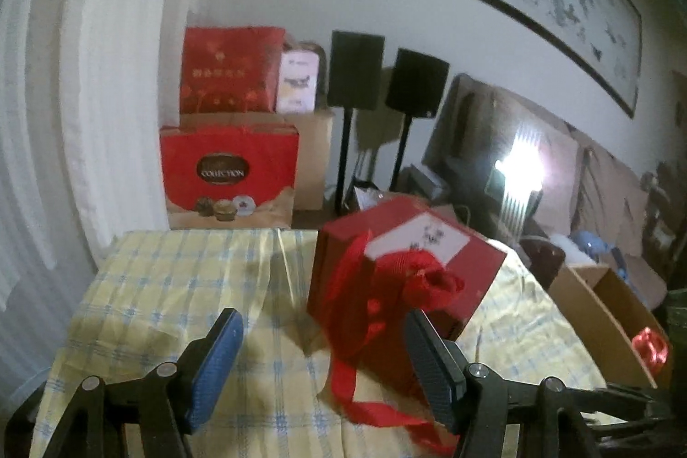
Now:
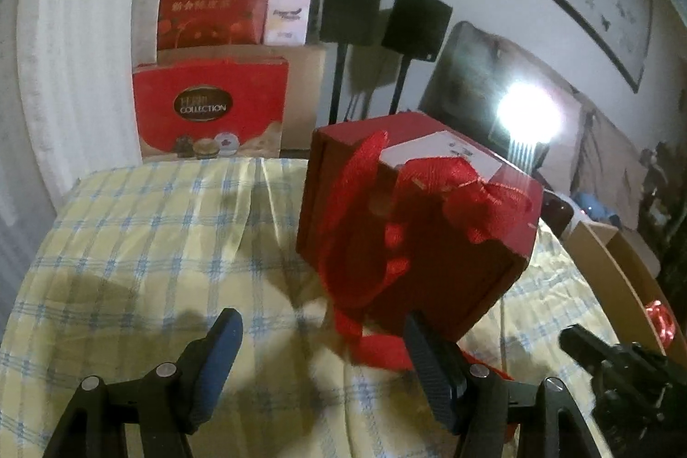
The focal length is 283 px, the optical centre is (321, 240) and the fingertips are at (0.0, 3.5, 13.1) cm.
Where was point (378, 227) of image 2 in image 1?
[363, 300]
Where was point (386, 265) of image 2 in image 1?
[368, 326]
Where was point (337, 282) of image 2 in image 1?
[336, 337]
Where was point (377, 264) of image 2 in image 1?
[363, 326]
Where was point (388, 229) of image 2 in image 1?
[369, 302]
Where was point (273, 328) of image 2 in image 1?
[288, 371]
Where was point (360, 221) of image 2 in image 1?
[351, 297]
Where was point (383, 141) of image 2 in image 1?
[367, 237]
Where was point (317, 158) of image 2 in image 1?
[322, 246]
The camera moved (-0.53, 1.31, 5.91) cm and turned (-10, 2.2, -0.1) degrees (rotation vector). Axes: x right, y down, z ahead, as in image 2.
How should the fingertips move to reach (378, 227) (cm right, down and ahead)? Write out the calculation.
Same point in image 1: (363, 300)
Lens distortion: small
Without the rotation = (363, 300) rotated by (10, -2.2, 0.1) degrees = (351, 250)
Disparity in x = 351 - 378 = -27 px
Pixels from centre = 351 - 321 = 30 px
Depth = (focal length * move right - pixels from centre * move ahead) / disparity = (283 * (-0.53) - 30 * 5.91) / (-27) = (-149.99 - 177.3) / (-27) = -327.29 / (-27) = 12.1 cm
Right of the camera = (x - centre x) * depth / focal length = (378 - 321) * 12.1 / 283 = 2.4 cm
Down from the camera = (y - centre y) * depth / focal length = (227 - 240) * 12.1 / 283 = -0.6 cm
Offset = (right, down, depth) - fingertips = (2.4, -0.6, 12.1) - (0.0, 3.5, 13.1) = (2.4, -4.1, -1.0) cm
Between the fingers? no
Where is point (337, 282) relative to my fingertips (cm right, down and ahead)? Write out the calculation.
Same point in image 1: (336, 337)
Lens distortion: small
Without the rotation = (336, 337) rotated by (10, -2.2, 0.1) degrees = (325, 284)
Disparity in x = 325 - 337 = -12 px
Pixels from centre = 325 - 321 = 4 px
Depth = (focal length * move right - pixels from centre * move ahead) / disparity = (283 * (-0.53) - 4 * 5.91) / (-12) = (-149.99 - 23.64) / (-12) = -173.63 / (-12) = 14.5 cm
Right of the camera = (x - centre x) * depth / focal length = (337 - 321) * 14.5 / 283 = 0.8 cm
Down from the camera = (y - centre y) * depth / focal length = (282 - 240) * 14.5 / 283 = 2.2 cm
Offset = (right, down, depth) - fingertips = (0.8, 2.2, 14.5) - (0.0, 3.5, 13.1) = (0.8, -1.3, 1.4) cm
Between the fingers? no
